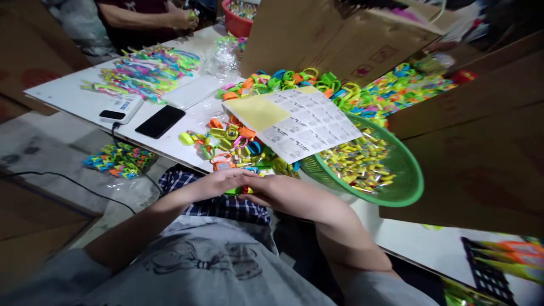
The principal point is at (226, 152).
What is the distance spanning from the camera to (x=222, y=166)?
0.380 m

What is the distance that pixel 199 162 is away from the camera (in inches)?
15.48

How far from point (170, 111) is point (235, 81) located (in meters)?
0.384

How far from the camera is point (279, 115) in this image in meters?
0.410

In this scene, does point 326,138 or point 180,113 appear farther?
point 180,113

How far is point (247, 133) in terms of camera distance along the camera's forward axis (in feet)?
1.323

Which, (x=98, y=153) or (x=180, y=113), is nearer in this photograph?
(x=180, y=113)

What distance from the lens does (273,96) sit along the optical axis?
46.6cm

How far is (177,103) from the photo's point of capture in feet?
1.529

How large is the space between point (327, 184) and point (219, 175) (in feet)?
1.066

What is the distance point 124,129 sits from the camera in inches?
15.57

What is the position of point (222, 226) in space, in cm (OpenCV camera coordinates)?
(-1.1, 27.1, 36.7)

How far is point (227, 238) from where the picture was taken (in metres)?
0.307

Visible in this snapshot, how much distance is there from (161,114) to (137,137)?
128mm

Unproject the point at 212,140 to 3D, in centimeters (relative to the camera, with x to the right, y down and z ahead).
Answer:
(-4.3, -4.9, 40.7)

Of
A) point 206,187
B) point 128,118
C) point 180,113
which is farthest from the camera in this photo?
point 180,113

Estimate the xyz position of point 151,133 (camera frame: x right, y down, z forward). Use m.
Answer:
(-0.229, -0.077, 0.405)

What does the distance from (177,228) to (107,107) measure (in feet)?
1.630

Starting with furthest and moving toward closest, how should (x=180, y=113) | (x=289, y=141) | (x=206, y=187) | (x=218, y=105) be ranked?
(x=218, y=105) > (x=180, y=113) > (x=289, y=141) > (x=206, y=187)

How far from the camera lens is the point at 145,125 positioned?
409 mm

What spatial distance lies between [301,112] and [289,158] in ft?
0.661

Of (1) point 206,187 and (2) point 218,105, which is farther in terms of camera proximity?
(2) point 218,105

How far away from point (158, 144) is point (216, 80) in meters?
0.446
